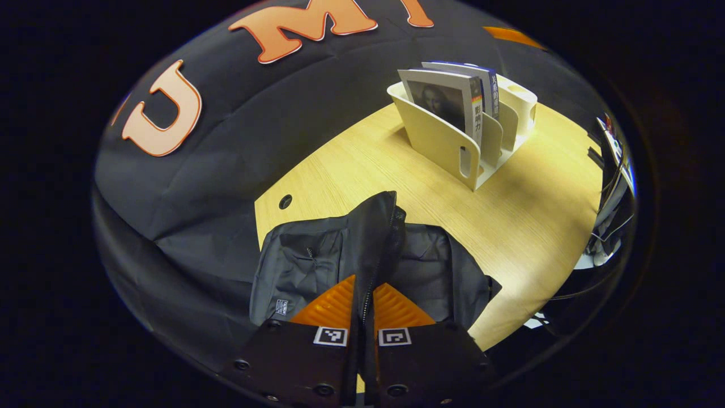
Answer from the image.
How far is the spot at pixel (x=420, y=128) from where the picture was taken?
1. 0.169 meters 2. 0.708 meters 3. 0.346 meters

3

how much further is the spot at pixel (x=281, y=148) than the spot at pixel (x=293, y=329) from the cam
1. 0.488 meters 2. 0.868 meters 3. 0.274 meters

1

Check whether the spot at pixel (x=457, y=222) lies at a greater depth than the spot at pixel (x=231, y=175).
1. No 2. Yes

1

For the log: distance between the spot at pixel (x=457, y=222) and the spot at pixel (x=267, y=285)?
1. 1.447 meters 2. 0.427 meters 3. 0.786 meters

2

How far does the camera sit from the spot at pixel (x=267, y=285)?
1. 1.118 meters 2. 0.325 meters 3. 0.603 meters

2

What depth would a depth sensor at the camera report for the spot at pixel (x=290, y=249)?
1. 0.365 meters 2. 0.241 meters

1

